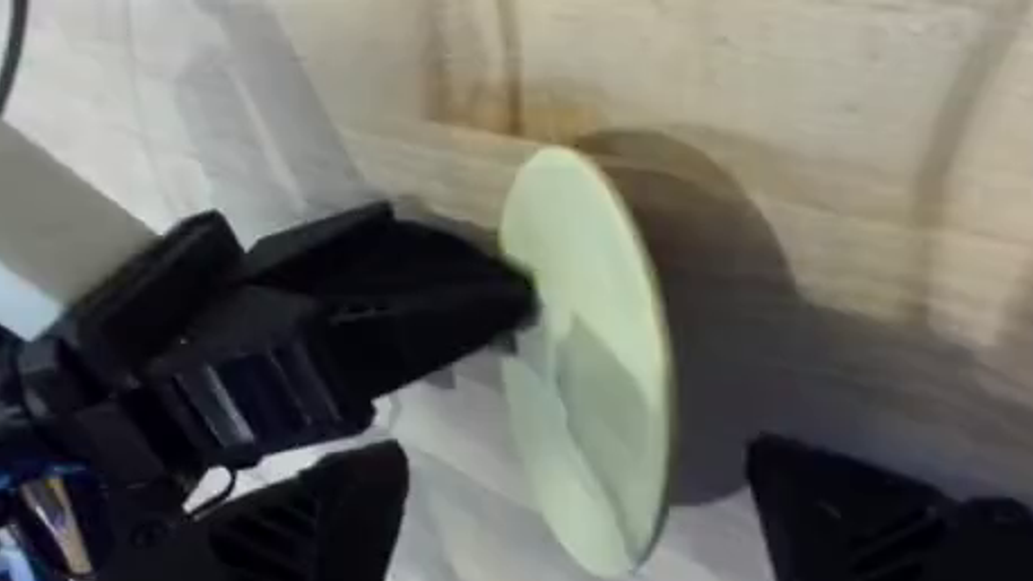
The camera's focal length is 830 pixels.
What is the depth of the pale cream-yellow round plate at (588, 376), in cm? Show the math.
True size ≈ 11.1 cm
Edge pixels: (584, 156), (592, 570)
Size in pixels = √((592 − 584)² + (570 − 156)²) = 414 px
Distance from the camera = focal length × true size / size in pixels = 830 × 11.1 / 414 = 22.3 cm
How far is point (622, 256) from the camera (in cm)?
18.6
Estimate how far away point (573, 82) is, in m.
0.223
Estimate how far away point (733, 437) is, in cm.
23.1
